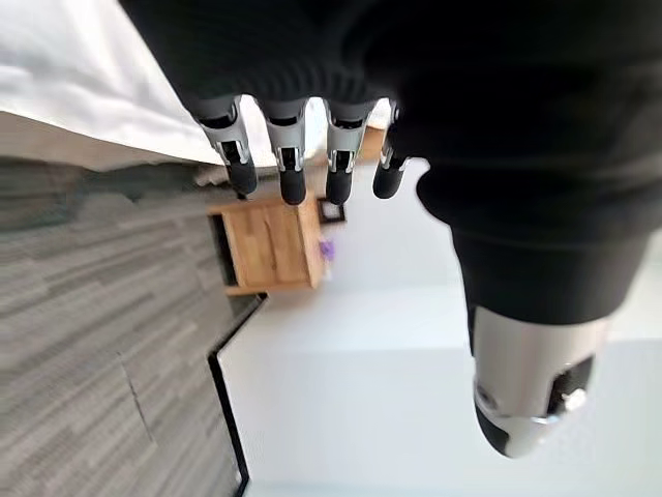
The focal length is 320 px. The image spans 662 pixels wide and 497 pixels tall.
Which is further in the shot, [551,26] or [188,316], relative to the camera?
[188,316]

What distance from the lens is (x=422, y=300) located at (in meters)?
1.378

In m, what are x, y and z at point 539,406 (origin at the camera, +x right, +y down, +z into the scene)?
(0.055, 0.038, 0.089)

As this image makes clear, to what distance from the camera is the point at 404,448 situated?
3.660 ft

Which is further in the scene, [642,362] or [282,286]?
[282,286]

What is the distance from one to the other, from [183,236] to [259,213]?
29.6 centimetres

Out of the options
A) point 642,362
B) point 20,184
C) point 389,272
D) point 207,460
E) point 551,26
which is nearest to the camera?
point 551,26

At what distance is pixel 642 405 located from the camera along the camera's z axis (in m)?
0.966

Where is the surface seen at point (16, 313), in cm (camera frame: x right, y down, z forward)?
(-64.0, 9.4, 63.8)

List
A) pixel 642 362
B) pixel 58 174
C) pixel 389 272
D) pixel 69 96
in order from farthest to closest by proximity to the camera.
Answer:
pixel 389 272
pixel 642 362
pixel 58 174
pixel 69 96

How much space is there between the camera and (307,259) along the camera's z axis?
1.326 m

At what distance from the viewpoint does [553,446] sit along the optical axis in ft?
3.388

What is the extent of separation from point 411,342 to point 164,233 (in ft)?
2.951

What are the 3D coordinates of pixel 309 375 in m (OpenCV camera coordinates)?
(-0.103, 0.388, 1.146)

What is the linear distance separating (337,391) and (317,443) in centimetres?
23.5

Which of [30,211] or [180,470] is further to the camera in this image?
[180,470]

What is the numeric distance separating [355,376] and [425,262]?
68.8 centimetres

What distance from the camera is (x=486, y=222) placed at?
6.5 cm

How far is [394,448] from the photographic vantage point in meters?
1.124

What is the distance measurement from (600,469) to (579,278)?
1391 mm

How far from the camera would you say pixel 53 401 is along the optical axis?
68.7 centimetres

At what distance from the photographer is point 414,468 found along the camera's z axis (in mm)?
1123

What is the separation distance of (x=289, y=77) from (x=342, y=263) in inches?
61.22
